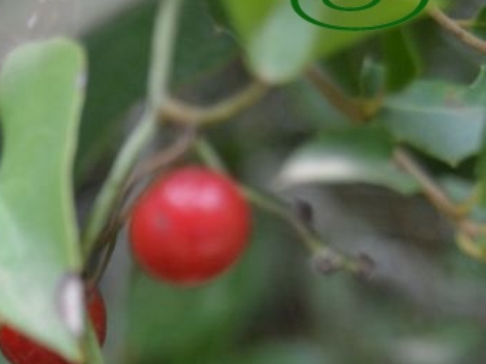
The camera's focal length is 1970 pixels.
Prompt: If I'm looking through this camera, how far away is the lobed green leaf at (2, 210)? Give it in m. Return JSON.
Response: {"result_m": 0.252}

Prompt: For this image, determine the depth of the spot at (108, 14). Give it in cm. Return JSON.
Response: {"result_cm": 34.0}

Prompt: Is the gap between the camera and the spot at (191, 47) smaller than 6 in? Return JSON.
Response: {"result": false}

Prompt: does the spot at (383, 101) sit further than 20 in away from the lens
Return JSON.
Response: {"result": false}

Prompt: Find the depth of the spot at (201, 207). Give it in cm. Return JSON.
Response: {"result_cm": 25.5}

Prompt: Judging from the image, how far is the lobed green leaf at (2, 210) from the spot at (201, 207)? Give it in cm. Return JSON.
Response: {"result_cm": 2.6}

